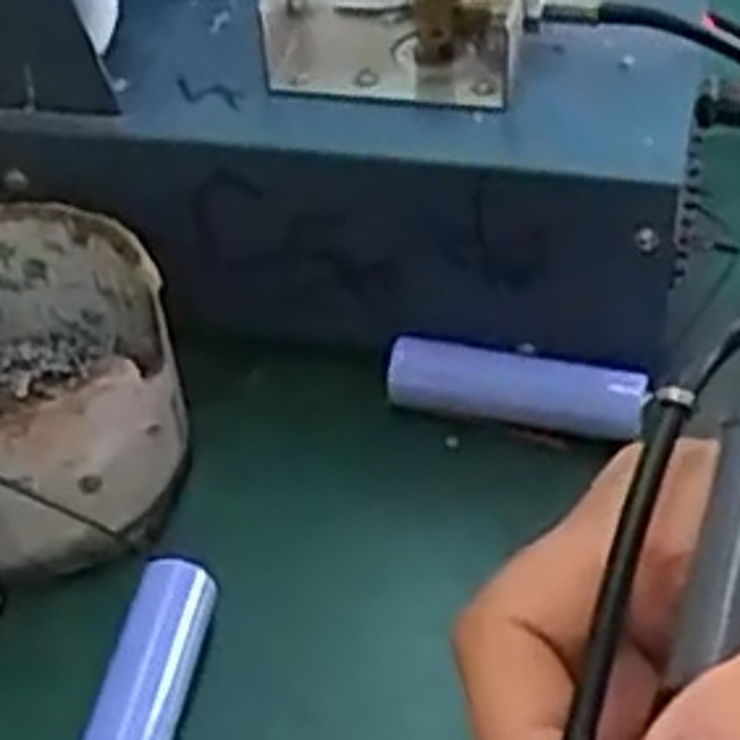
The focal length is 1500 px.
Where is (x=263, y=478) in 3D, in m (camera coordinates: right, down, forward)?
(-0.027, 0.028, 0.387)

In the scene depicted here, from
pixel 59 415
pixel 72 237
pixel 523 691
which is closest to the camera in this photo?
pixel 523 691

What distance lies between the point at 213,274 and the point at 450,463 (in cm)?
8.2

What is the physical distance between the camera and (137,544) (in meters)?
0.365

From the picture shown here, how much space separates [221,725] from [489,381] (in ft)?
0.382

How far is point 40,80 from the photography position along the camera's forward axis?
1.249 feet

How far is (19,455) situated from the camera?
33.1cm

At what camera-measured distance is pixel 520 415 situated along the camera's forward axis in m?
0.391

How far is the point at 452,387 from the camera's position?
15.47 inches

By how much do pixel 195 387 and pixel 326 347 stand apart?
46mm

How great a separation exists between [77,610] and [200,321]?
0.096m

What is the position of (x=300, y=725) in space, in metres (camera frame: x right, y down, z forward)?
(-0.016, 0.080, 0.336)

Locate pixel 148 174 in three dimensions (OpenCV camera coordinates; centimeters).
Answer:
(-5.7, -5.0, 38.6)

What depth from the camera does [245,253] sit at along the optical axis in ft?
1.303

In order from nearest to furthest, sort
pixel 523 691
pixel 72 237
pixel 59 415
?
pixel 523 691 < pixel 59 415 < pixel 72 237

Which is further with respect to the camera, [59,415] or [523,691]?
[59,415]

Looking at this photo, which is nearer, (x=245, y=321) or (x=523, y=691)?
(x=523, y=691)

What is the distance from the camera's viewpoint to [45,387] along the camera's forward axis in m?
0.398

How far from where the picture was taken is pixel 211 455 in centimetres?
39.1

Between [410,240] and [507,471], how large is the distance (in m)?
0.064

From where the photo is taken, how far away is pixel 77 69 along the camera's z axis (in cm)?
37.7

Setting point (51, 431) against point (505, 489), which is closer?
point (51, 431)

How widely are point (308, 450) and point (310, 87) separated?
0.310ft
